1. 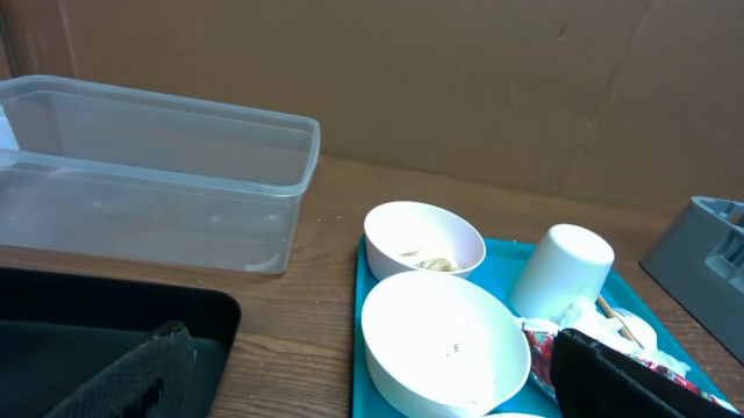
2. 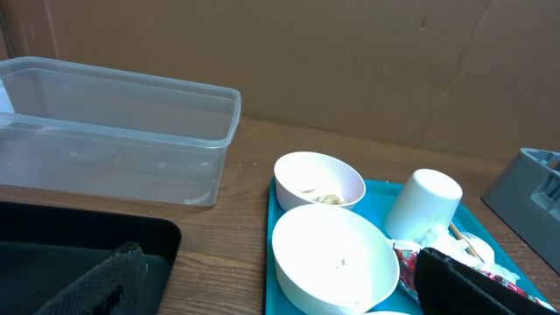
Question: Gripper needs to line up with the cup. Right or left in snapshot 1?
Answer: right

